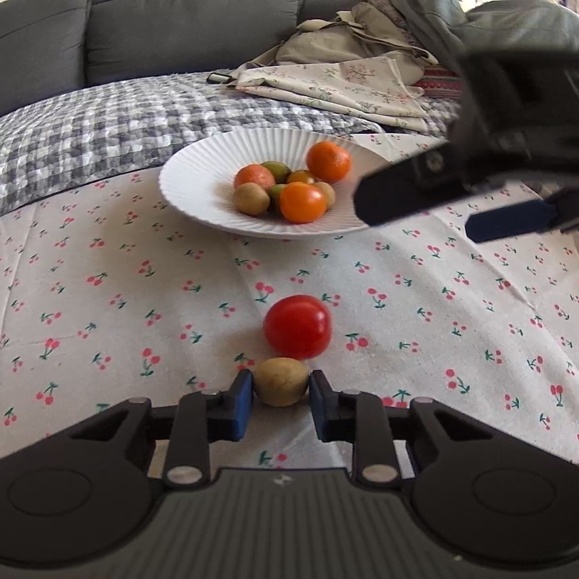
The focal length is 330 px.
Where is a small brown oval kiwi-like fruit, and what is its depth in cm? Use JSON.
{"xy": [282, 381], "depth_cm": 14.4}
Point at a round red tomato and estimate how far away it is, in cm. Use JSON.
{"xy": [297, 326], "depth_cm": 17.2}
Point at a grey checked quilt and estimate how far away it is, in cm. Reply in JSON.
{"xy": [86, 129], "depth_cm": 32.2}
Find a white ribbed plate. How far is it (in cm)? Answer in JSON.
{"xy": [197, 187], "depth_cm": 26.7}
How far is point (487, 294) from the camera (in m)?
0.230
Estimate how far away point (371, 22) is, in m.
0.559
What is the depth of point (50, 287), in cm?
21.7
